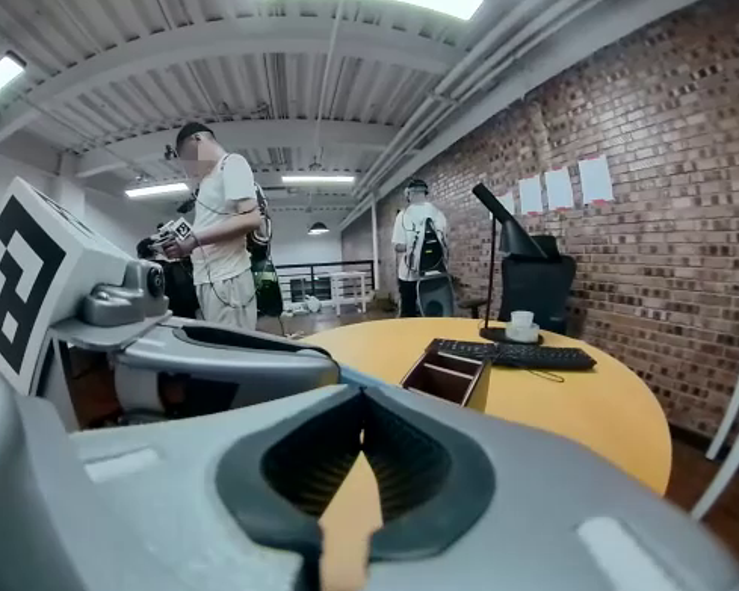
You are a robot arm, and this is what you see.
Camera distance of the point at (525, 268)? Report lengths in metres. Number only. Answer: 1.35
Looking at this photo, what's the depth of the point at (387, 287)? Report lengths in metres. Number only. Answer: 4.86
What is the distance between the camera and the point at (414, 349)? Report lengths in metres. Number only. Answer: 0.71
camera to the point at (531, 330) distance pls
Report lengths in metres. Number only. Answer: 0.64
